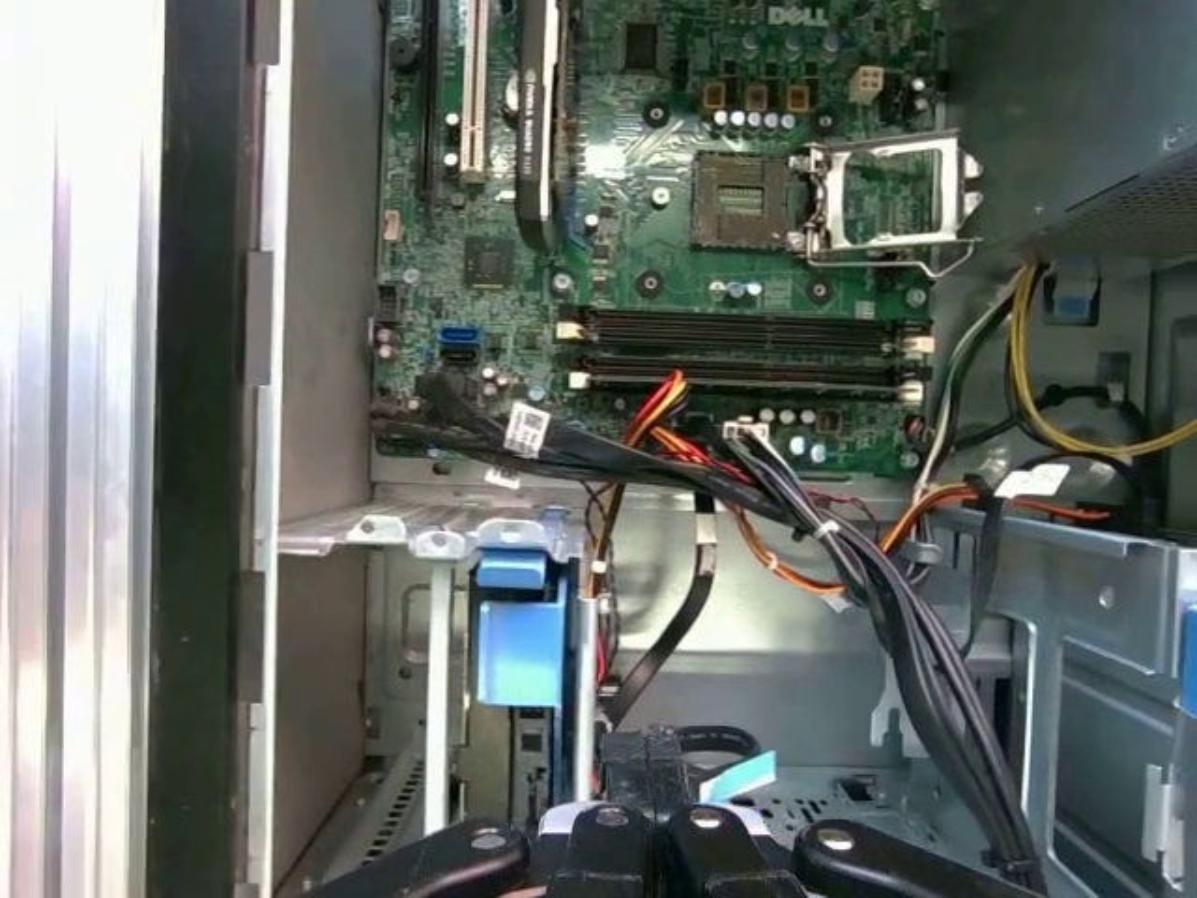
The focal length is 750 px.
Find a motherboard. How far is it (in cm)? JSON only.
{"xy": [601, 191], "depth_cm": 32.6}
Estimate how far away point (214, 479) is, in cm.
17.0
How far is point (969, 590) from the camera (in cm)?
28.3
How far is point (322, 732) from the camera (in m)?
0.278
